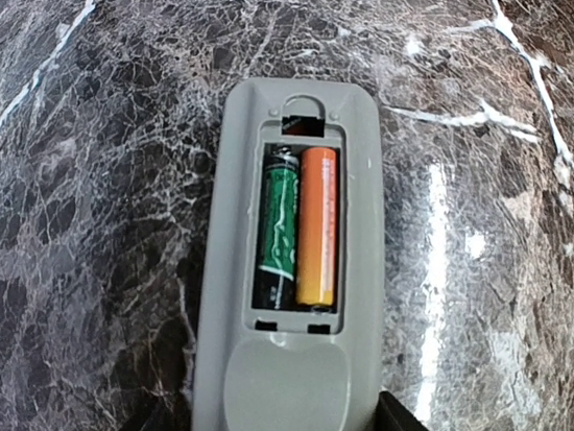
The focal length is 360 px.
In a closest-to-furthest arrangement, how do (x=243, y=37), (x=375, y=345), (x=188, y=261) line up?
(x=375, y=345), (x=188, y=261), (x=243, y=37)

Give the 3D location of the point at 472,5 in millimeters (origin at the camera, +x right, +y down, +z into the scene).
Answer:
(100, -111, 151)

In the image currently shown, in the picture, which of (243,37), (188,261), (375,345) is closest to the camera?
(375,345)

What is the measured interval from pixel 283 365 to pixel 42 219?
3.94 inches

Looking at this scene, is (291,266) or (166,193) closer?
(291,266)

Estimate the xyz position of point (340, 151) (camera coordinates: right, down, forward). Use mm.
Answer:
(15, -18, 99)

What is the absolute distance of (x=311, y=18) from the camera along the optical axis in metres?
0.140

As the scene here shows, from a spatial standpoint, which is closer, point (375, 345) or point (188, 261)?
point (375, 345)

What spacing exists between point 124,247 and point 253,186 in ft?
0.163

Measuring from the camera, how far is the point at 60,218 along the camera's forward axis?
110 millimetres

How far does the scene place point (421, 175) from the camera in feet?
0.392

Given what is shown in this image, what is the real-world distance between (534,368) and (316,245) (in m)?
0.096

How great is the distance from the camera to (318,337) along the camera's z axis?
0.082m

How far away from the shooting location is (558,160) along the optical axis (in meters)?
0.125

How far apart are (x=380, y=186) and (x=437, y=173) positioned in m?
0.035

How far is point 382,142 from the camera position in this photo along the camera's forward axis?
0.403 feet

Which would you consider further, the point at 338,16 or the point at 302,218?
the point at 338,16

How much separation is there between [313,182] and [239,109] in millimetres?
32

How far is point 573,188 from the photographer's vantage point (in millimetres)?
122

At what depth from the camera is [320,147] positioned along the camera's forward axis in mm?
98

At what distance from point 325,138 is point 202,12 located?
94mm

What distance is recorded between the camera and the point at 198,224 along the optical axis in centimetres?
11.2

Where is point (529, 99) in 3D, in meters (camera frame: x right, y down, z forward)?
(0.113, -0.053, 0.134)
